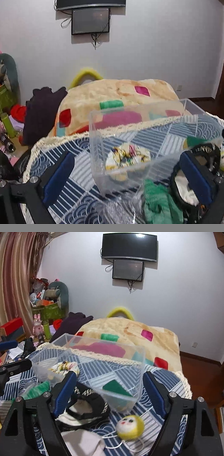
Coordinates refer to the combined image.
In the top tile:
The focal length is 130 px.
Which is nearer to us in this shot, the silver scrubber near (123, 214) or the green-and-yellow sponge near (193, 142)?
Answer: the silver scrubber
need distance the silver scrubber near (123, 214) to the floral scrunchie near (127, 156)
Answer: 11.6 centimetres
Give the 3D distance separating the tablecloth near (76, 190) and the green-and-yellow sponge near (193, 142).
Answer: 24.9 centimetres
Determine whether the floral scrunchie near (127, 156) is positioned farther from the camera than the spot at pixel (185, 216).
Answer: yes
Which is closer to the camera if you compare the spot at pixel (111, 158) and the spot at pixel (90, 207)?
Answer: the spot at pixel (90, 207)
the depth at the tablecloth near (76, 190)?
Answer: 19.9 centimetres
